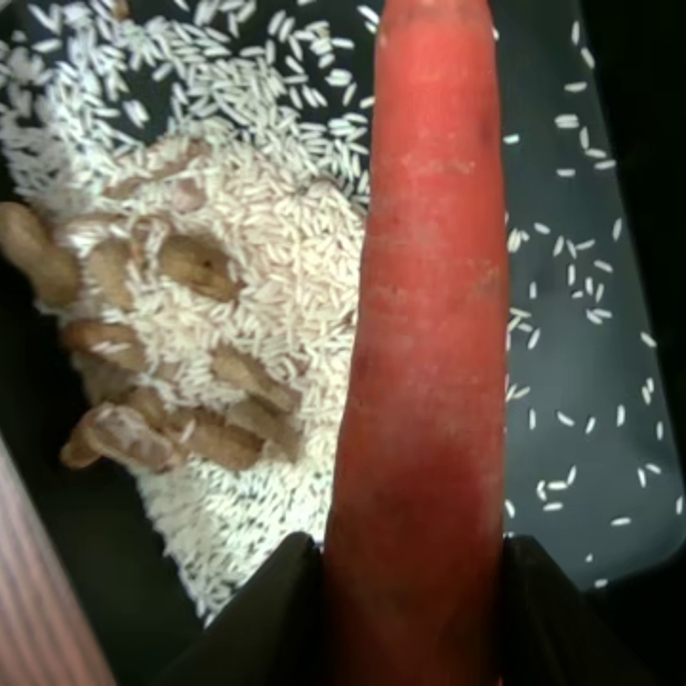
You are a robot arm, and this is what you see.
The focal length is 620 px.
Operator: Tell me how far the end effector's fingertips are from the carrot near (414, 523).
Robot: 0.7 inches
